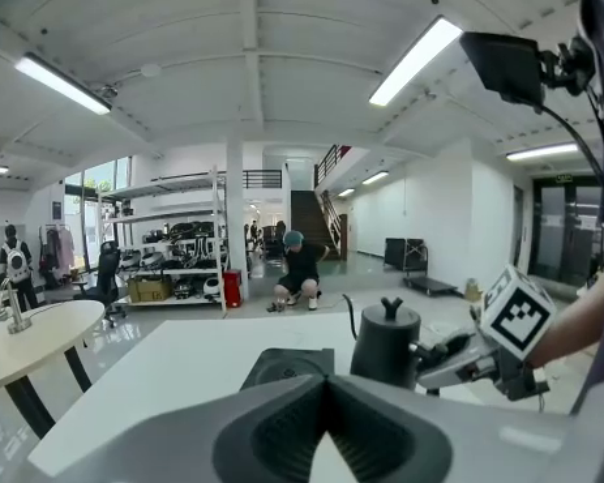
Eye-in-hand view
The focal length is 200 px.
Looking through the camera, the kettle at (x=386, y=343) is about 0.24 m away.
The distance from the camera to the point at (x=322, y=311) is 2.46 m.
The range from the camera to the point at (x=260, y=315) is 2.42 m.
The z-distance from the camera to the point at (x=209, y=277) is 2.89 m.
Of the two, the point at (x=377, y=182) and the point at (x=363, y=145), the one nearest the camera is the point at (x=363, y=145).
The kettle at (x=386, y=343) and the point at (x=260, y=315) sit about 2.42 m from each other.
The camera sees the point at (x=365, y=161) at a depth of 4.11 m.
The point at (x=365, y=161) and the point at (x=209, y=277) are 3.82 m apart.
